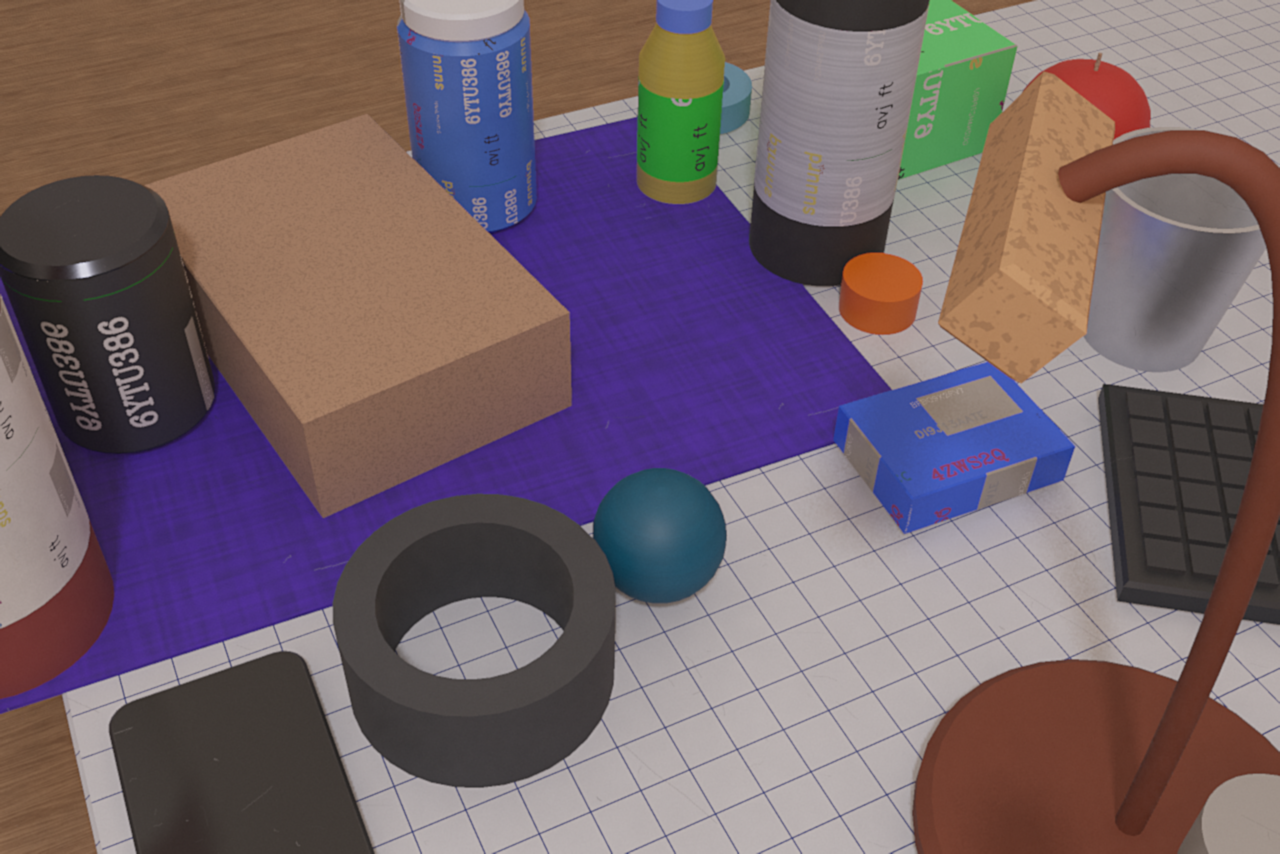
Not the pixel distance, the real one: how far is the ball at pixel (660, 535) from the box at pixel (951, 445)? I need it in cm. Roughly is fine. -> 16 cm
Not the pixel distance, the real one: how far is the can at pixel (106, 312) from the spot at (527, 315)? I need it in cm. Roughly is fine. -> 18 cm
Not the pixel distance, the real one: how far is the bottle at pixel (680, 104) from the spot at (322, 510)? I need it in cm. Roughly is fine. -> 30 cm
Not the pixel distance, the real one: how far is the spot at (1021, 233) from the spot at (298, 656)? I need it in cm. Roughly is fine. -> 36 cm
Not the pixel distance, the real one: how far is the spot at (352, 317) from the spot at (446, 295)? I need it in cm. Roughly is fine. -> 4 cm
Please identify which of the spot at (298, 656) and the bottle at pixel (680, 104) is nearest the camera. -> The spot at (298, 656)
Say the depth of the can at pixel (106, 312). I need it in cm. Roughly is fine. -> 57 cm
